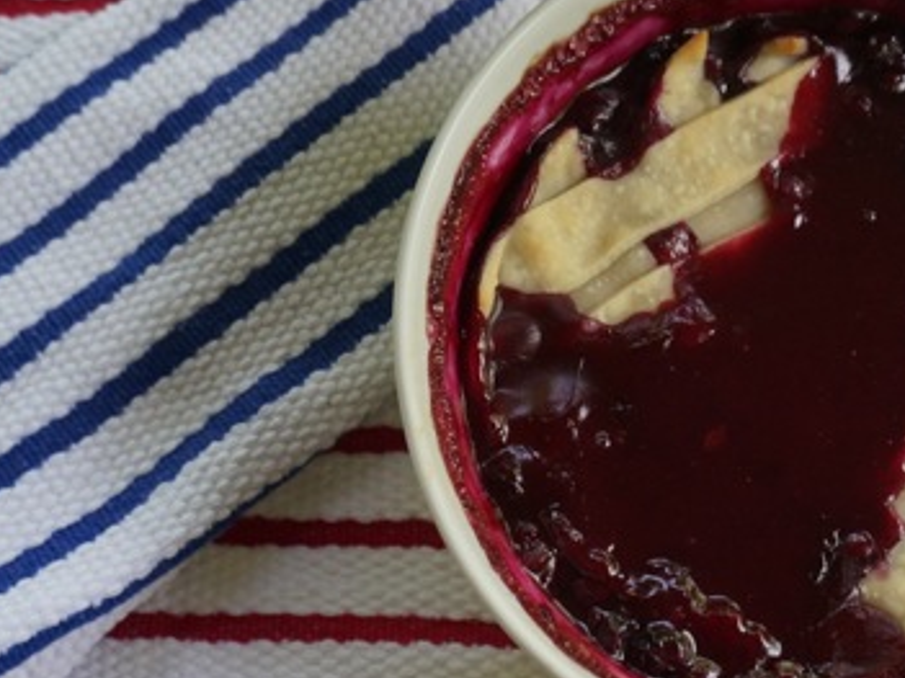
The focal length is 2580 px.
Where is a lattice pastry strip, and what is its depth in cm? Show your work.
Pixel: (653, 192)
Edge pixels: (488, 310), (816, 60)
Span in pixels = sqrt((816 - 488)**2 + (310 - 60)**2) = 412 px
Physical span ~ 9.1 cm
Distance from the camera = focal length * physical span / span in pixels = 2580 * 9.1 / 412 = 57.0 cm
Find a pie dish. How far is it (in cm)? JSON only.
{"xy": [846, 349], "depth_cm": 56.2}
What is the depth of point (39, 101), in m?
0.607
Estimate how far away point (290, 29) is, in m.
0.613
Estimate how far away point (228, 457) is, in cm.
58.8
